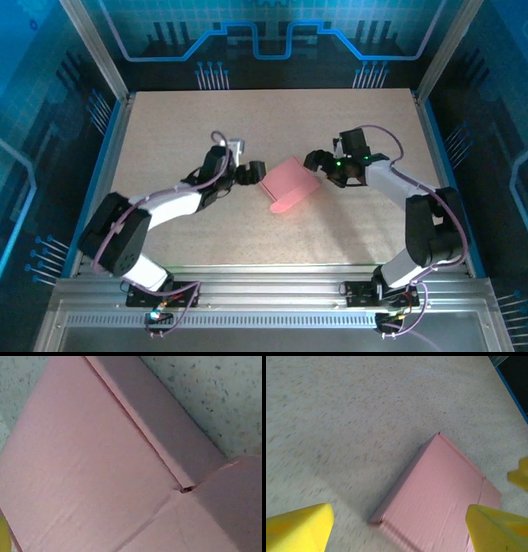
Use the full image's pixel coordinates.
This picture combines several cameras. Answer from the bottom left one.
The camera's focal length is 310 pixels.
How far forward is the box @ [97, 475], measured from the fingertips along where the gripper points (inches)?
Roughly 2.4 inches.
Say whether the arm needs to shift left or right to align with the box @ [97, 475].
Left.
